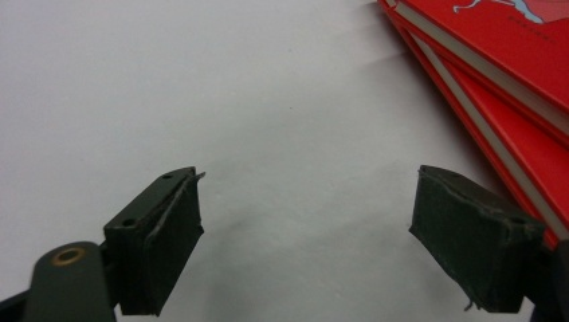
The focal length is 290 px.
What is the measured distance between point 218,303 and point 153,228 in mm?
51

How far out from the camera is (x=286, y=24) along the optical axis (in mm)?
173

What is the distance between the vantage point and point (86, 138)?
0.138 meters

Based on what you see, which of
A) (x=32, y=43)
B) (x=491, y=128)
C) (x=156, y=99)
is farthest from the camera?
(x=32, y=43)

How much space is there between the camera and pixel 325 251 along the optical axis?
110 millimetres

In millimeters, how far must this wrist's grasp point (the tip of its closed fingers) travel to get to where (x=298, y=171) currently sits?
15

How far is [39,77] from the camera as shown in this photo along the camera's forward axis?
159 mm

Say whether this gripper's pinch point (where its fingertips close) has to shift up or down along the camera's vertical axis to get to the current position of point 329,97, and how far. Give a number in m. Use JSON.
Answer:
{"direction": "up", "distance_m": 0.038}

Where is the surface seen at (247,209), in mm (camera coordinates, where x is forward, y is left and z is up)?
(119, 14, -20)

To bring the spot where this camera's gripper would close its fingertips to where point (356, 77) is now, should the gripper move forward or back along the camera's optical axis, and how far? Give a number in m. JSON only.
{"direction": "forward", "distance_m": 0.039}

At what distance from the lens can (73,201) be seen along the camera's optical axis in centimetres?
12.2

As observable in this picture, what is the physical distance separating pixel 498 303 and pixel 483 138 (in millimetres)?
70

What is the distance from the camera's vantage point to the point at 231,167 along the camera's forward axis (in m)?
0.128

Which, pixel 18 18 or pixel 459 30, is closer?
pixel 459 30

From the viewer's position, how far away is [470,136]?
132 mm

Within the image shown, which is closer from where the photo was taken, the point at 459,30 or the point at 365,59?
the point at 459,30

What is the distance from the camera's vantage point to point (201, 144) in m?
0.134

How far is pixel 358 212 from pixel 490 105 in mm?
63

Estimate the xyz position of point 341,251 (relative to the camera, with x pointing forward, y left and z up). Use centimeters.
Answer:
(11.0, -2.2, -3.4)

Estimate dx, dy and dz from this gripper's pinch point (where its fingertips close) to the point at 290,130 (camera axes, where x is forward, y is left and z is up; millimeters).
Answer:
(24, 7, 21)

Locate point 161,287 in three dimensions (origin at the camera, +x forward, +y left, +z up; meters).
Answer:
(0.068, 0.029, -0.030)

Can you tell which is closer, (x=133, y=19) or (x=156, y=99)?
(x=156, y=99)

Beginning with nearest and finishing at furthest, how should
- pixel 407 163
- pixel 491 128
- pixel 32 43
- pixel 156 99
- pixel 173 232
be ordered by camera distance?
1. pixel 173 232
2. pixel 491 128
3. pixel 407 163
4. pixel 156 99
5. pixel 32 43

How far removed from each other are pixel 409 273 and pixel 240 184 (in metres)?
0.074

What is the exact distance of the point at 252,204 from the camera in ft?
0.393

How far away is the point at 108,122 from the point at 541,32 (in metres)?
0.188

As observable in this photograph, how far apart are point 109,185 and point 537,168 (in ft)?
0.529
